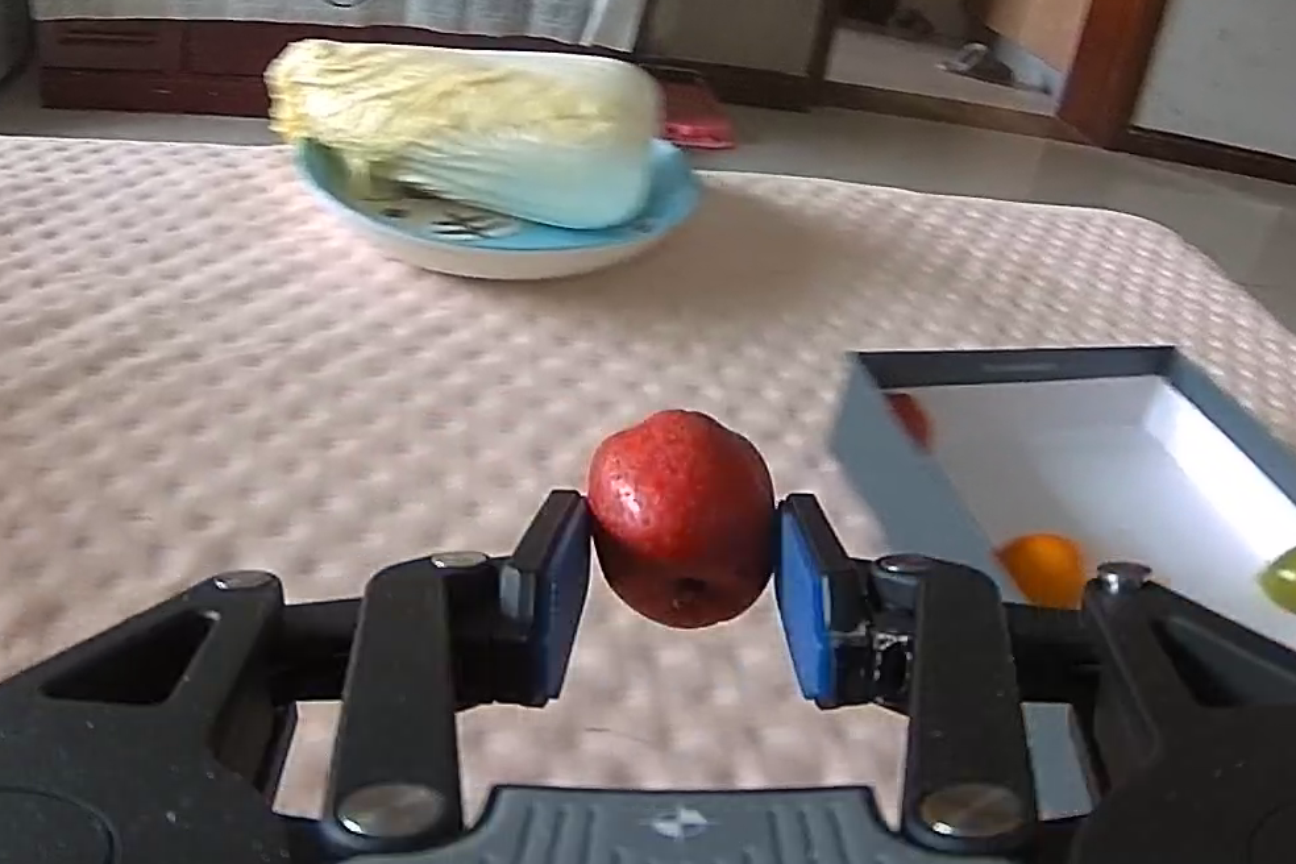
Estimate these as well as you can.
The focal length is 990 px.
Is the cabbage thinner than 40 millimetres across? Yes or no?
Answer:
No.
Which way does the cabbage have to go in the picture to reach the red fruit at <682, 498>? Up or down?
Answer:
Down.
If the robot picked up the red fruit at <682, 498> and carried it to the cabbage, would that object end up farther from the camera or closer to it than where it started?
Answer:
Farther.
